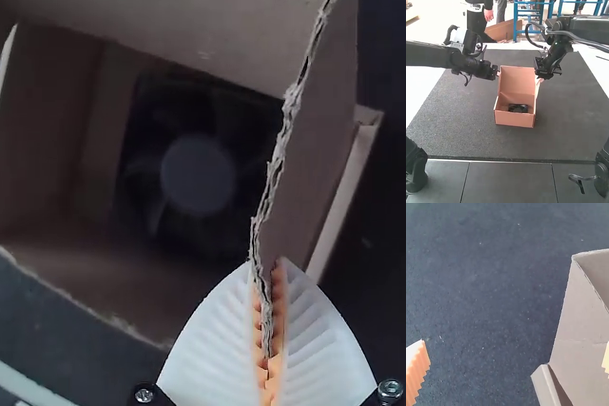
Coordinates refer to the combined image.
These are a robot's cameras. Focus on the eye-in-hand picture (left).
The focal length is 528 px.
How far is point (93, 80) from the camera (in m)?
0.298
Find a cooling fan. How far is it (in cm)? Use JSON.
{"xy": [195, 174], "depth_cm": 28.1}
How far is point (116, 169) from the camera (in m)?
0.307
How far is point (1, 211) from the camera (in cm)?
25.3
